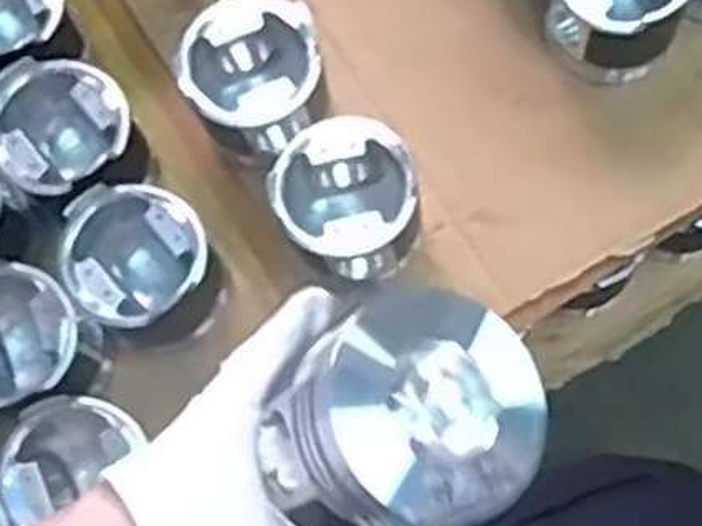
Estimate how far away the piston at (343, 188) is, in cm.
74.4
